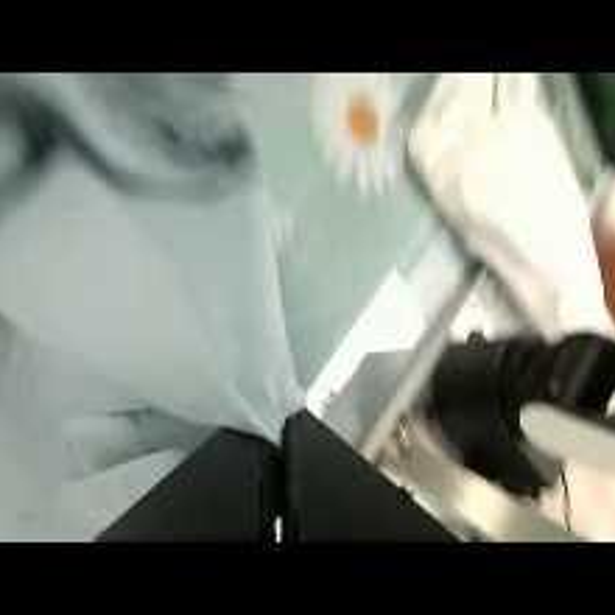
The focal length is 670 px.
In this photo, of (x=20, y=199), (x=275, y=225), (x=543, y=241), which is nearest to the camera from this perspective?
(x=20, y=199)

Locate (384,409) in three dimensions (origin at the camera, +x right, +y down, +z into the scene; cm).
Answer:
(7.0, 9.4, 61.7)

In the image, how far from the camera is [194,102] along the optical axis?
51.3cm

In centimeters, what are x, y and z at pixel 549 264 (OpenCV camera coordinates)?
(25.3, -4.5, 71.3)

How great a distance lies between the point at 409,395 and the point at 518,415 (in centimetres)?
11.0

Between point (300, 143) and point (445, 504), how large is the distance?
32.7 cm

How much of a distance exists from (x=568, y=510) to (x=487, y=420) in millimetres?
234

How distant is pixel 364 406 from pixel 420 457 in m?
0.066

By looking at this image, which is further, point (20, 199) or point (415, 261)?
point (415, 261)

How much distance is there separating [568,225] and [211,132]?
421mm

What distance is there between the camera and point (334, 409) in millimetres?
582

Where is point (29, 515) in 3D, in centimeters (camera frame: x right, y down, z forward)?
(-17.8, 13.4, 42.3)

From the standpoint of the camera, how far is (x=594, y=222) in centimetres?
83.8

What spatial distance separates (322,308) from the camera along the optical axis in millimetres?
581

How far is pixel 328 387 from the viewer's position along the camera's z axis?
0.579 meters

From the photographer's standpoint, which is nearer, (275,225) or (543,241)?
(275,225)

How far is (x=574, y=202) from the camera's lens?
0.757 m

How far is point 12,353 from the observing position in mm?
422

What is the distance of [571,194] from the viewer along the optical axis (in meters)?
0.758

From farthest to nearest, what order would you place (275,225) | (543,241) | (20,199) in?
(543,241)
(275,225)
(20,199)

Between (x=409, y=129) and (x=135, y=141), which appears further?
(x=409, y=129)

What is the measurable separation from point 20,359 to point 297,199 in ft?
0.859

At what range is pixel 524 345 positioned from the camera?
573 millimetres
